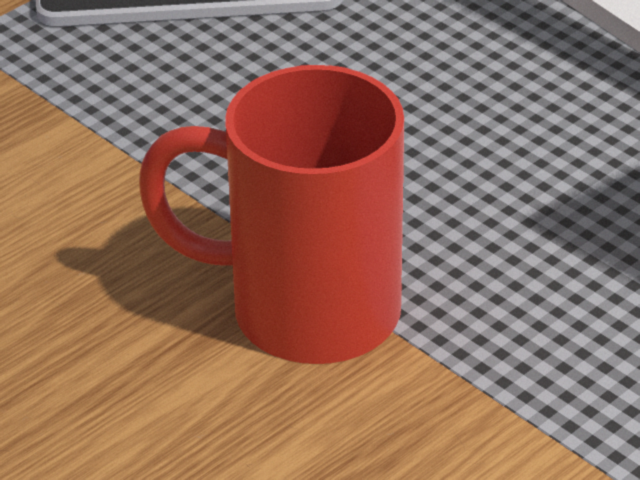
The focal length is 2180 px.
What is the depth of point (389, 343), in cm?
85.0
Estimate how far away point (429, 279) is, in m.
0.88
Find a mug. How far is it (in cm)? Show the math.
Pixel: (301, 220)
Edges: (271, 72), (271, 354)
Apparent size = 354 - 72 = 282 px
Real size ~ 11.0 cm
Distance = focal length * real size / apparent size = 2180 * 11.0 / 282 = 85.0 cm
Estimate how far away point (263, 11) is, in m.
1.02
